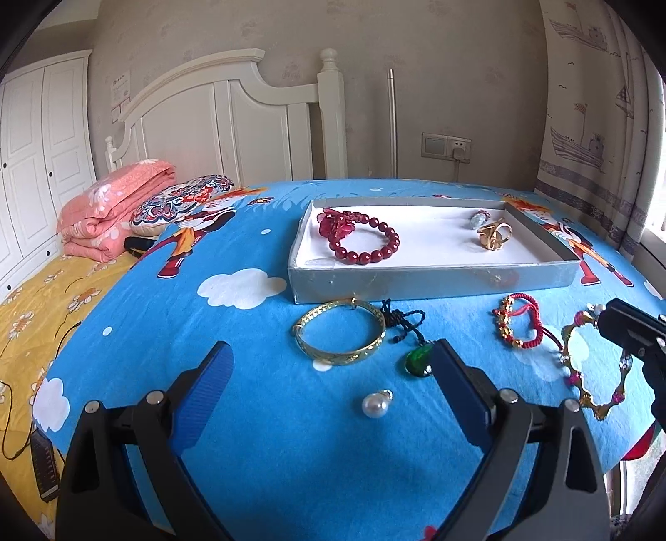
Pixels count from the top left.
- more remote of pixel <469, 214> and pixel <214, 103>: pixel <214, 103>
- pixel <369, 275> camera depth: 0.19 m
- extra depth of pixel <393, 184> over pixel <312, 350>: 0.34 m
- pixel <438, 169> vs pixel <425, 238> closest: pixel <425, 238>
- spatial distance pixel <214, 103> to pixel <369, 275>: 1.06 m
